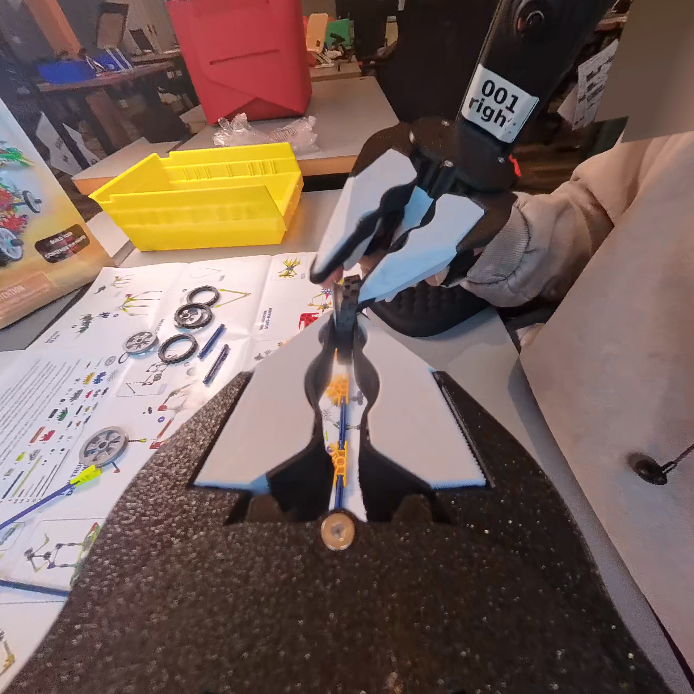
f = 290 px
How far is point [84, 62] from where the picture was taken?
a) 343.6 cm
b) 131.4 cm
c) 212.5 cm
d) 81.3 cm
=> c) 212.5 cm
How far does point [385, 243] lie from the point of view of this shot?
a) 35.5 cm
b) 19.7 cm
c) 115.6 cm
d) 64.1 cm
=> b) 19.7 cm
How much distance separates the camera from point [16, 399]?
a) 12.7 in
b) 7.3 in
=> a) 12.7 in
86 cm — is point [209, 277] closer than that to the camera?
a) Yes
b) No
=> a) Yes
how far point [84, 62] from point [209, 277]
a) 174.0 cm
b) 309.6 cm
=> b) 309.6 cm
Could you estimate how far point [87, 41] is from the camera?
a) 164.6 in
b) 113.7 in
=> b) 113.7 in
